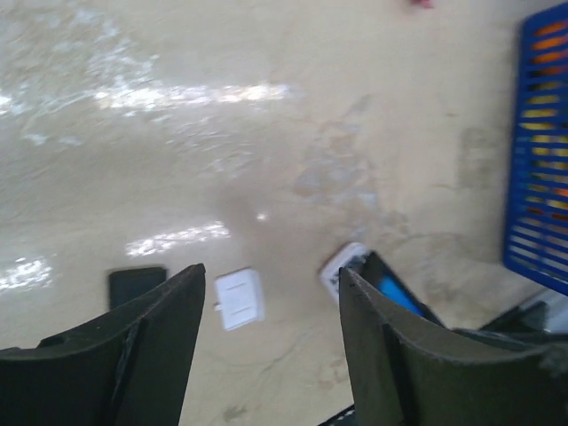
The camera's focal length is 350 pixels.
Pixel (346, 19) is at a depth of 29.2 cm.
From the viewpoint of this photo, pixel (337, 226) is 33.1 cm away.
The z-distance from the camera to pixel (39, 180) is 20.6 cm.
